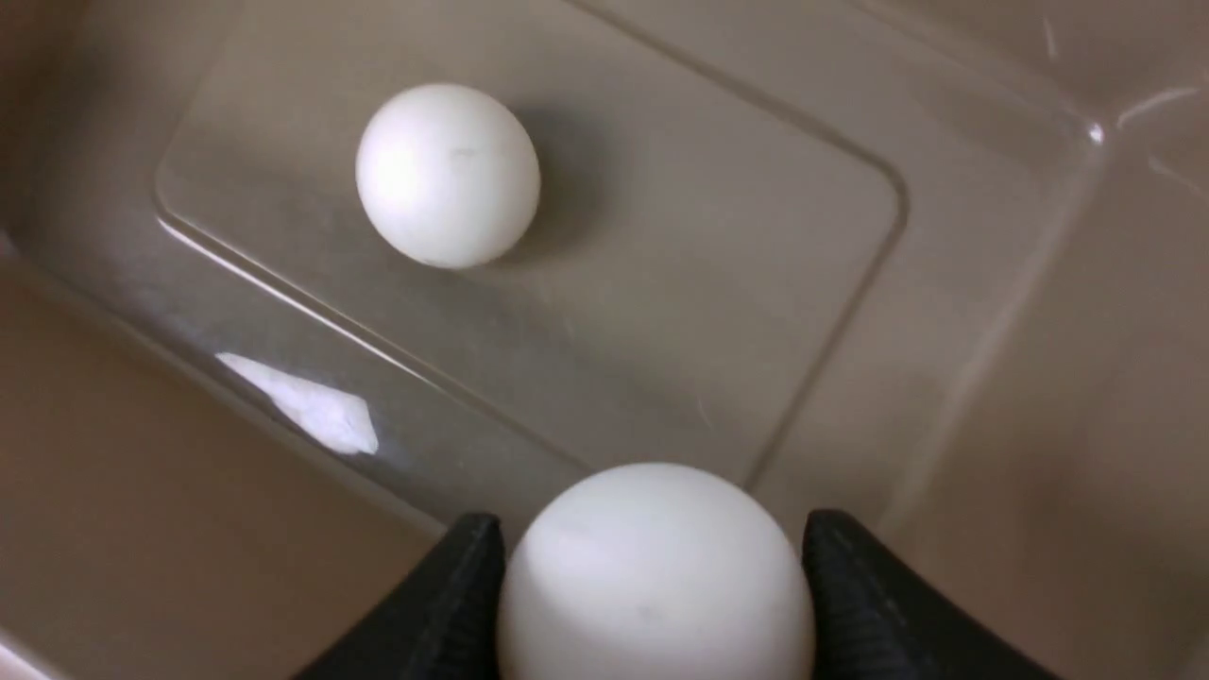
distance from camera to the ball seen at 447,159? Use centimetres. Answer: 17.9 cm
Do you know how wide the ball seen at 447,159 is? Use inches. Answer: 1.5 in
